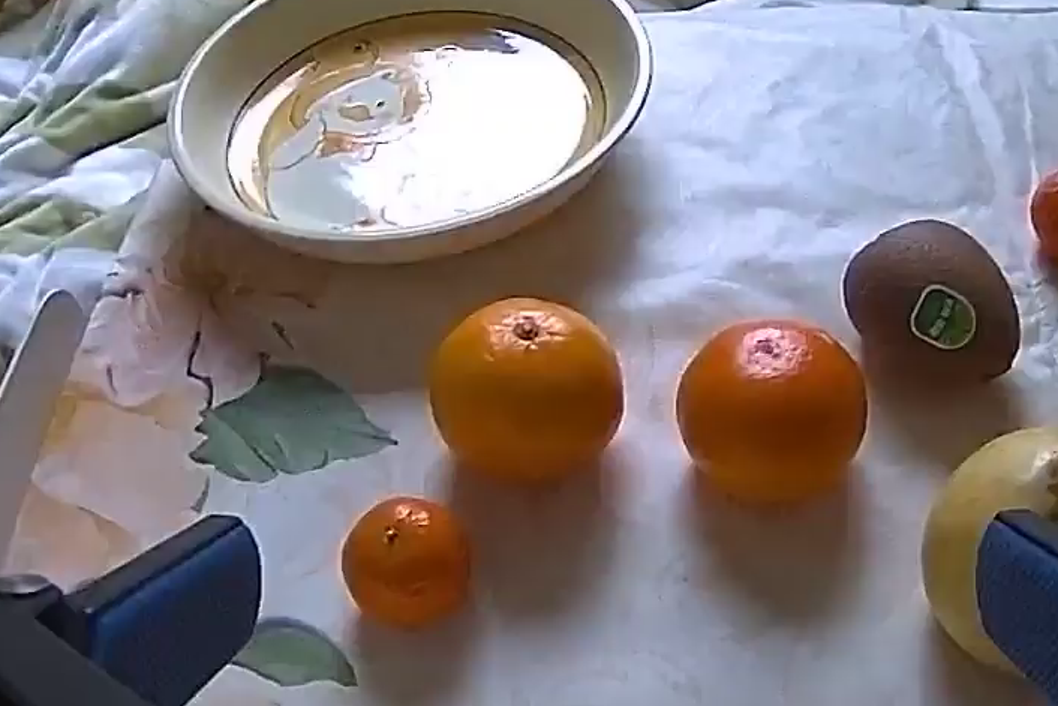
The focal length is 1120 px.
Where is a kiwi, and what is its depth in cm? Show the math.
Location: (928, 300)
Opposite edges: (889, 229), (975, 382)
Span in pixels = sqrt((975 - 889)**2 + (382 - 229)**2) = 176 px
Physical span ~ 5.8 cm
Depth = focal length * physical span / span in pixels = 1120 * 5.8 / 176 = 36.9 cm
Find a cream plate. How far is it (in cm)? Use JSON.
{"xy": [403, 105], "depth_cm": 47.1}
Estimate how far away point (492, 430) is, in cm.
32.1
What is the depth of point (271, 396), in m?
0.371
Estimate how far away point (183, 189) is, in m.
0.439
